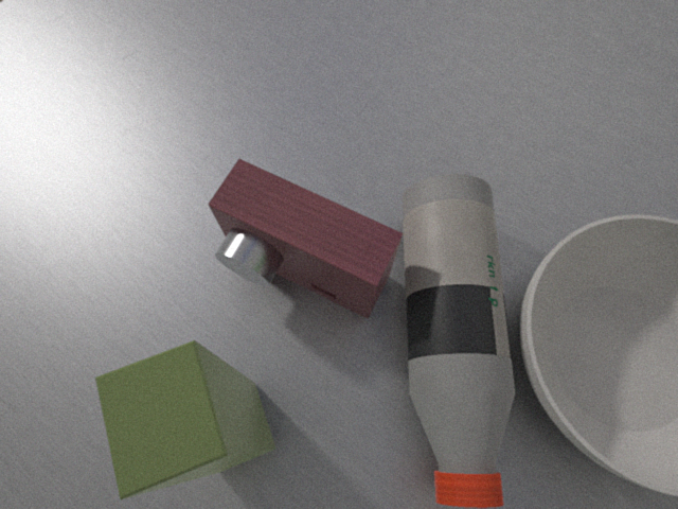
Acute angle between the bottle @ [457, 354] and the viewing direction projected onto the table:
0 degrees
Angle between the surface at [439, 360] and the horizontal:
34 degrees
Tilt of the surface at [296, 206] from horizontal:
0 degrees
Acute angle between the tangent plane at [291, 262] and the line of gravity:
0 degrees
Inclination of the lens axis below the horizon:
69 degrees
